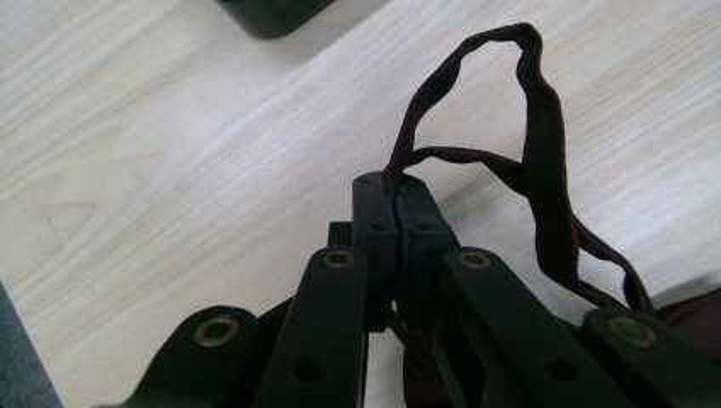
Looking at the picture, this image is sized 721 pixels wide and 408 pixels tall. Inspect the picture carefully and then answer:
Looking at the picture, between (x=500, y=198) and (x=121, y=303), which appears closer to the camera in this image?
(x=500, y=198)

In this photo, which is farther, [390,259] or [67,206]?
[67,206]

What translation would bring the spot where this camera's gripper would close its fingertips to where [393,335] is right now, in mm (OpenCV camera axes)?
(3, 44, 28)

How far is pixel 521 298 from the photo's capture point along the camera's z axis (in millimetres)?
65

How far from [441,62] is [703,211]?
0.108 meters

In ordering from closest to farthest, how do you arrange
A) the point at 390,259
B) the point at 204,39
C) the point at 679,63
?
the point at 390,259
the point at 679,63
the point at 204,39

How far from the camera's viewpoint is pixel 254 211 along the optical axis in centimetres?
15.2

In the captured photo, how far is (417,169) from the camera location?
0.470ft

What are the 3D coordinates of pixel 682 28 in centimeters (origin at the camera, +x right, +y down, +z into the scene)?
(11.7, -6.3, 13.2)

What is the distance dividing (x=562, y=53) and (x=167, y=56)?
161mm

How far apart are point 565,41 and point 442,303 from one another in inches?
4.58

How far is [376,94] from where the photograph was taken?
146 millimetres

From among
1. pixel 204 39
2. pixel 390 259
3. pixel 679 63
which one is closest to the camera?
pixel 390 259

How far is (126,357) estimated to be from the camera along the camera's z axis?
0.158m

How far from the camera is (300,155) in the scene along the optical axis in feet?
0.490

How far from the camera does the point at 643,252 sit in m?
0.132

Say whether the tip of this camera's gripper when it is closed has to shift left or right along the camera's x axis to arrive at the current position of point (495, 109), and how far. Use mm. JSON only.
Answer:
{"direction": "right", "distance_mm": 41}

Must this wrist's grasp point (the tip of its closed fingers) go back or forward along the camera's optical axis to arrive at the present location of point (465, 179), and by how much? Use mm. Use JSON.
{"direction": "forward", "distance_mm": 28}

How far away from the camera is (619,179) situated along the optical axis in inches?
5.25

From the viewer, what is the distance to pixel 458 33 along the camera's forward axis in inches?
5.60

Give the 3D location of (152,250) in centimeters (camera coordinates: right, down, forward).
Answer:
(-8.9, 2.0, 15.7)

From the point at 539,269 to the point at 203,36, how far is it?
164mm

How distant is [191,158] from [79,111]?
0.198 feet

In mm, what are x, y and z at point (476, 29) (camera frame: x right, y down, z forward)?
(46, -67, 141)

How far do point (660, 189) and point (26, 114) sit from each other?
0.268 metres

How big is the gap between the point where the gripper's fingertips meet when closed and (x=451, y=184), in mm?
41
